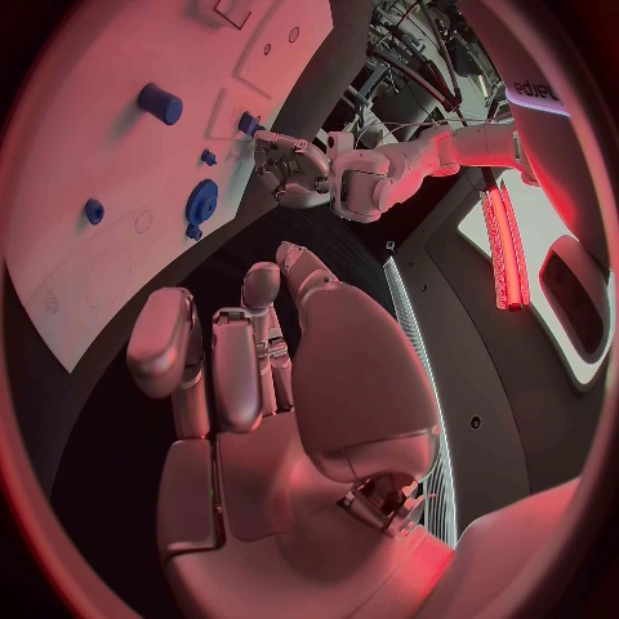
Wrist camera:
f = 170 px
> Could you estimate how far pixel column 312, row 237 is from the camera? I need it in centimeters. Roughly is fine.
168 centimeters.
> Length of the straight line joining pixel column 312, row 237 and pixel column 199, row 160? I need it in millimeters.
1598 millimeters.
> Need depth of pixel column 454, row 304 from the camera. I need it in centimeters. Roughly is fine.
136 centimeters.
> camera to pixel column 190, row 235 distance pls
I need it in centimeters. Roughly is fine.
23 centimeters.
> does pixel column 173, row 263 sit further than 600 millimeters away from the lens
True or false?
False.
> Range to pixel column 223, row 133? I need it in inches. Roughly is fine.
6 inches.
